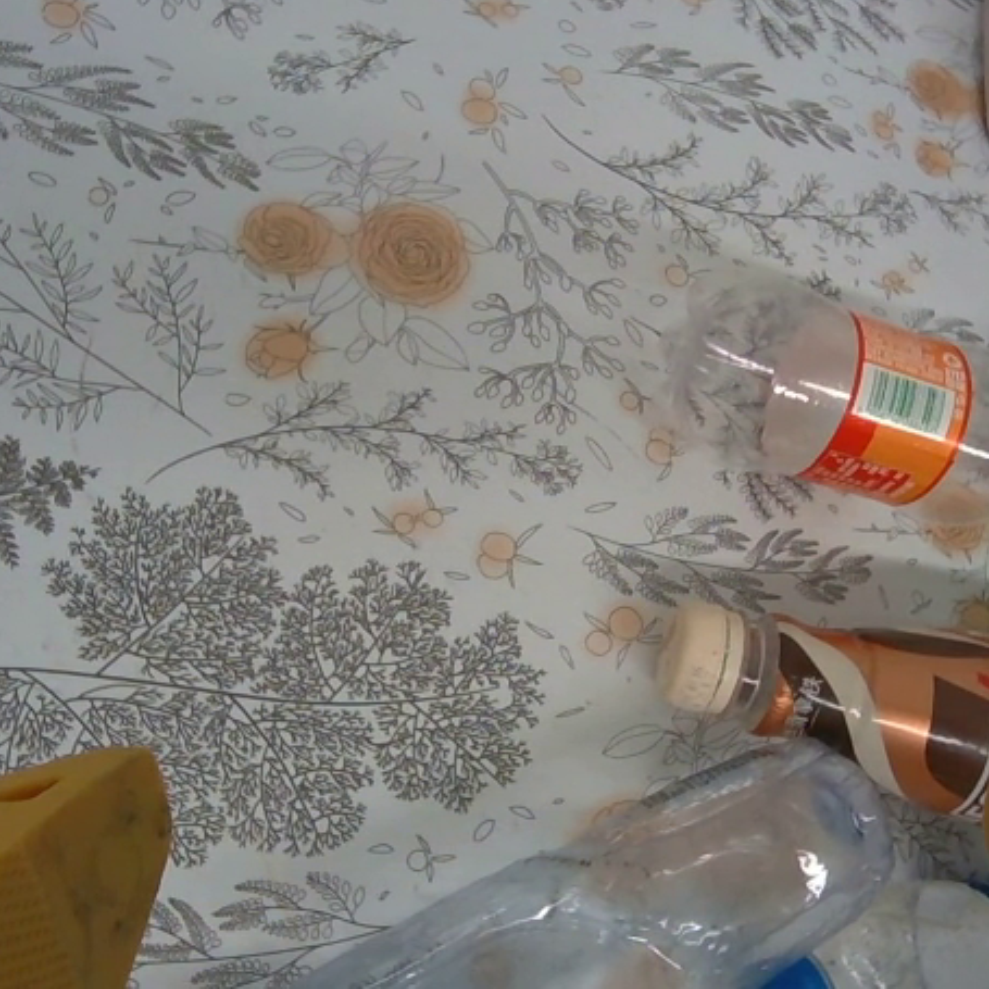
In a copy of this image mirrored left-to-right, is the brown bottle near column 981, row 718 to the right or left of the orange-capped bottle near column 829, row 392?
Left.

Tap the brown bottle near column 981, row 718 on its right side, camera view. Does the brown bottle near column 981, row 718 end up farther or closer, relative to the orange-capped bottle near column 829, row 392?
Closer.

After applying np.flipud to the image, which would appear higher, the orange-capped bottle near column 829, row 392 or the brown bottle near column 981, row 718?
The brown bottle.

